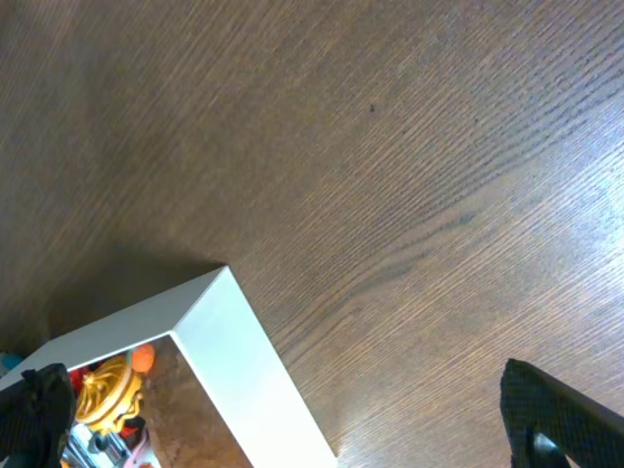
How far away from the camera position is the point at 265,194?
0.927ft

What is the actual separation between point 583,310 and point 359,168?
0.167 m

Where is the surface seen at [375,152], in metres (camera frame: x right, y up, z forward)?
(0.038, 0.050, 0.266)

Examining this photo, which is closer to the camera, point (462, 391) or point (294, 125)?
point (294, 125)

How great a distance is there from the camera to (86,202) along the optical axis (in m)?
0.302

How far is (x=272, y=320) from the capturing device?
0.312 meters

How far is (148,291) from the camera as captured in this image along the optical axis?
31.9 centimetres

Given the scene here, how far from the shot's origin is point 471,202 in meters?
0.268

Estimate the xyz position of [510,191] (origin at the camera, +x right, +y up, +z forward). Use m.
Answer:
(0.118, 0.025, 0.263)

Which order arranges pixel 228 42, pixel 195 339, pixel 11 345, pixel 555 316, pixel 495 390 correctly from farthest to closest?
pixel 11 345, pixel 495 390, pixel 555 316, pixel 228 42, pixel 195 339

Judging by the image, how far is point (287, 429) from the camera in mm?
293

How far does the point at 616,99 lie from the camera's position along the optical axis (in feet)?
0.791

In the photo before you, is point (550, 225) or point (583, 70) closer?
point (583, 70)

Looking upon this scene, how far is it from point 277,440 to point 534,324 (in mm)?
184

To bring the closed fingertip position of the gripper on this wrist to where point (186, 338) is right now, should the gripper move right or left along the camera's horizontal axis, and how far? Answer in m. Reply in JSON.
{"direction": "left", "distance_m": 0.059}

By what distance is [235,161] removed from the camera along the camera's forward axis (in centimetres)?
27.8

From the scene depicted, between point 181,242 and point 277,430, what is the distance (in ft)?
0.479

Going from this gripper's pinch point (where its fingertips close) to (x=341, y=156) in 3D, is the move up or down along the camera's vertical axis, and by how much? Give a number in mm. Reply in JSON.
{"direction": "up", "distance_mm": 83}

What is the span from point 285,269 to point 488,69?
0.175m

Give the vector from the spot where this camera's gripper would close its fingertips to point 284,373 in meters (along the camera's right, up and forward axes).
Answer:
(-0.013, -0.072, 0.226)

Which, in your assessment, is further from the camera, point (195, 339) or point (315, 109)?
point (315, 109)

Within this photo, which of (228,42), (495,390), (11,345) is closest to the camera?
(228,42)

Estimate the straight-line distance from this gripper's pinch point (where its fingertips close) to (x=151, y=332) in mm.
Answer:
160

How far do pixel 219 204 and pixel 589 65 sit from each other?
0.755 feet

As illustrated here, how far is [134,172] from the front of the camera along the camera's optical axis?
11.42 inches

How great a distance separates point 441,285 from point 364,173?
91 mm

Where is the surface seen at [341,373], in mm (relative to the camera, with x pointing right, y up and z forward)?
(21, -104, 319)
